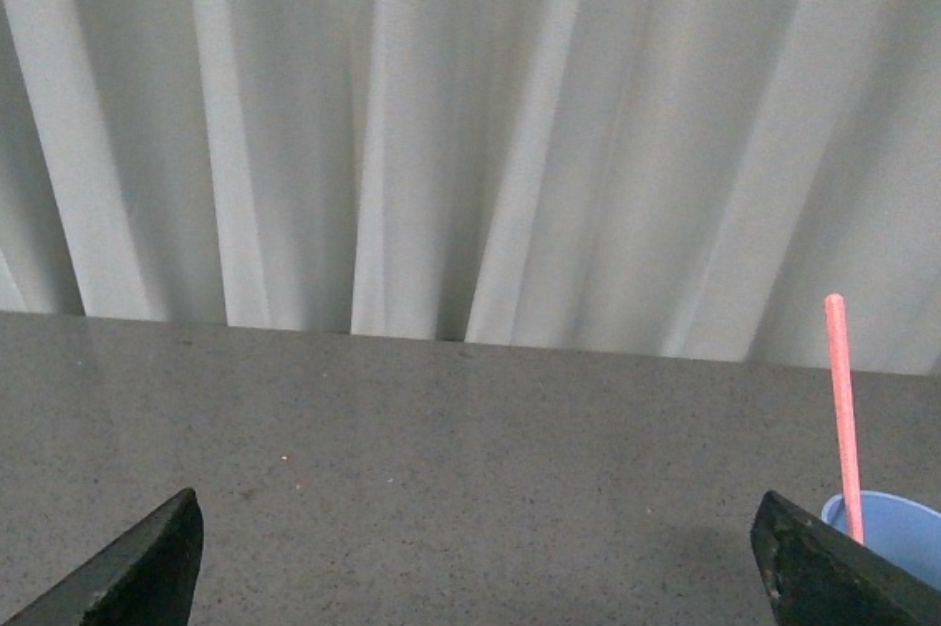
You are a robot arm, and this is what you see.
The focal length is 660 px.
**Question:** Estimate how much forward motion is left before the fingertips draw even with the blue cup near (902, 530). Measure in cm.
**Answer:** 18.2

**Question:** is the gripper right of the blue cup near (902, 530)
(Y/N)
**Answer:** N

